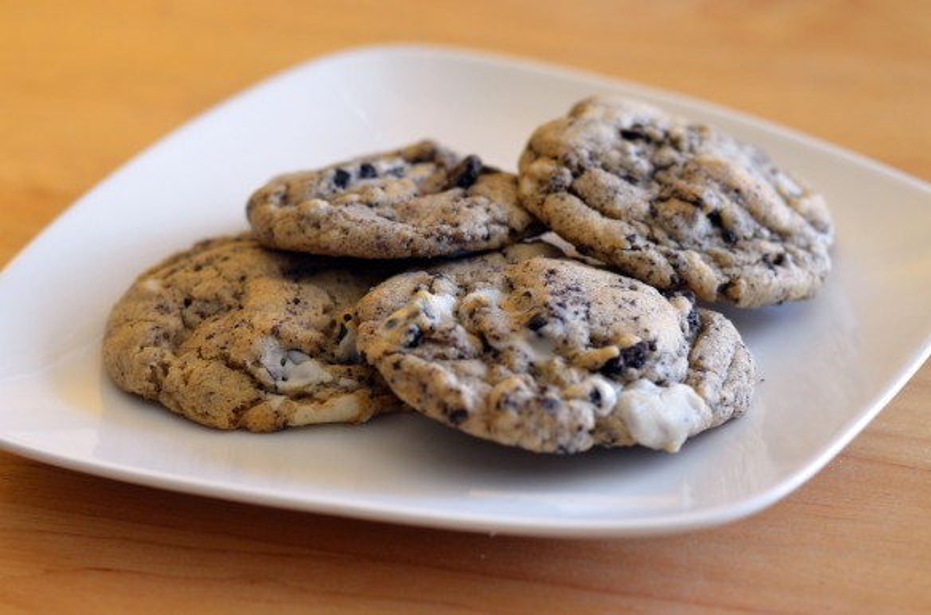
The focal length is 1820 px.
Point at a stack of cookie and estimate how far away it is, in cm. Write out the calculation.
Position in the image: (487, 289)
Edges: (104, 340), (831, 238)
Apparent size = sqrt((831 - 104)^2 + (340 - 238)^2) = 734 px
Actual size: about 15.5 cm
Distance from the camera = focal length * actual size / apparent size = 1820 * 15.5 / 734 = 38.4 cm
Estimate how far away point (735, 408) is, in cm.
37.0
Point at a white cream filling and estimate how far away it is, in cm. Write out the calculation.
Position in the image: (662, 413)
Edges: (616, 405), (710, 423)
Apparent size = sqrt((710 - 616)^2 + (423 - 405)^2) = 96 px
Actual size: about 1.8 cm
Distance from the camera = focal length * actual size / apparent size = 1820 * 1.8 / 96 = 34.1 cm
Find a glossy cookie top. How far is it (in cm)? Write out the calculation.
Position in the image: (675, 204)
Edges: (528, 147), (828, 262)
Apparent size = sqrt((828 - 528)^2 + (262 - 147)^2) = 321 px
Actual size: about 7.1 cm
Distance from the camera = focal length * actual size / apparent size = 1820 * 7.1 / 321 = 40.3 cm
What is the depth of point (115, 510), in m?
0.358
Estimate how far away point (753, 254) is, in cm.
39.8
